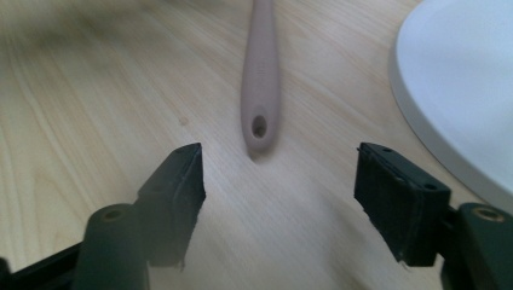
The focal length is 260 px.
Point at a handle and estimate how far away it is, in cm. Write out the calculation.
Pixel: (260, 93)
Opposite edges: (243, 75), (278, 75)
Size in pixels = 278 - 243 = 35 px
Physical size ≈ 2.1 cm
Distance from the camera = focal length * physical size / size in pixels = 260 * 2.1 / 35 = 15.6 cm
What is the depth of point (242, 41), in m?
0.188
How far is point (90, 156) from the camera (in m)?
0.143
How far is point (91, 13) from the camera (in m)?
0.221
